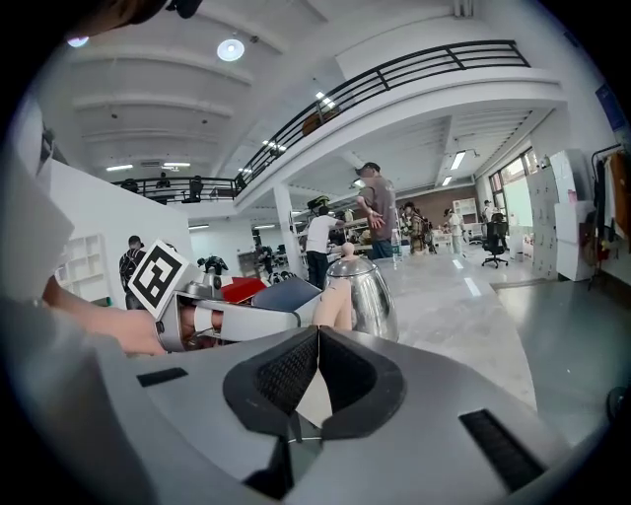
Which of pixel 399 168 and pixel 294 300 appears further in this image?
pixel 399 168

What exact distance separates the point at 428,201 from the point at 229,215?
22.958 ft

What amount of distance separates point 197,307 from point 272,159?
4075 mm

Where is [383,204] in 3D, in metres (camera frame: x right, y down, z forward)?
(0.636, -0.465, 1.339)

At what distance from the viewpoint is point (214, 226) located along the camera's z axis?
4.80 meters

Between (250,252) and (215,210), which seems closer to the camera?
(215,210)

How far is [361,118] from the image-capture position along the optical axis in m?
1.67

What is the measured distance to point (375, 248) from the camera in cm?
151.9

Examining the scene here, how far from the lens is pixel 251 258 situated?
5.71 m

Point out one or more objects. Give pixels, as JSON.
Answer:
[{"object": "kettle", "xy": [370, 287]}]

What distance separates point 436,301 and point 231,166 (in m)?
7.50

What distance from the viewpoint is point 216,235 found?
4845 mm

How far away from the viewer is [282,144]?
2.94 metres

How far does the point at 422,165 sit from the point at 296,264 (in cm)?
430.5

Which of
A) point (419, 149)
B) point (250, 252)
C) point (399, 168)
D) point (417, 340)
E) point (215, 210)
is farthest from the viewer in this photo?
point (250, 252)

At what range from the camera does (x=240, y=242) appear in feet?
17.75

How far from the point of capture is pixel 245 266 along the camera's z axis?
18.206 ft

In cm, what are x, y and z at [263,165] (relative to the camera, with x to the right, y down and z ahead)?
(-148.0, -242.3, 365.6)
